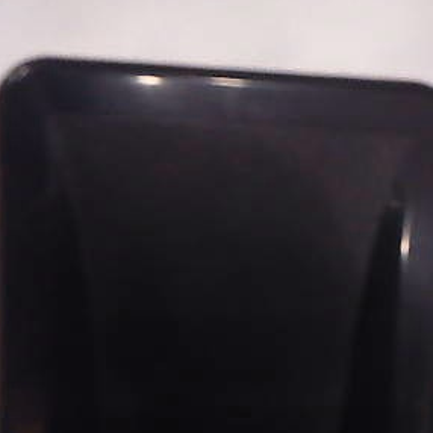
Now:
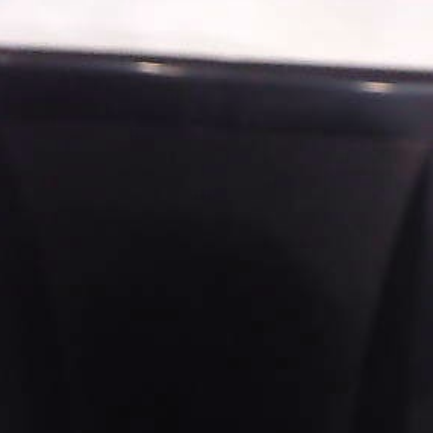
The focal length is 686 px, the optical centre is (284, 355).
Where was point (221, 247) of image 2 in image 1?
moved
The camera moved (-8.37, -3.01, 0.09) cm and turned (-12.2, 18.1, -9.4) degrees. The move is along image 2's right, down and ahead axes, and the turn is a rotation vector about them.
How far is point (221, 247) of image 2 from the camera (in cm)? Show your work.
Same point in image 1: it moved, so can't triangulate
Estimated depth ≈ 6.4 cm
